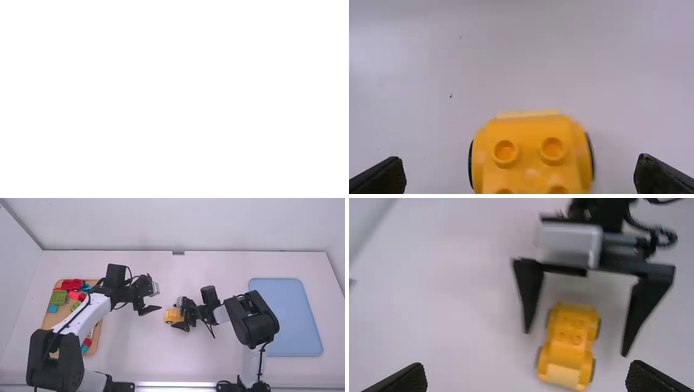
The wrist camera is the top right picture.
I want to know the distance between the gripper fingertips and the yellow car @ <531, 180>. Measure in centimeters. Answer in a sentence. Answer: Right now, the yellow car @ <531, 180> is 1.6 centimeters from the gripper tips.
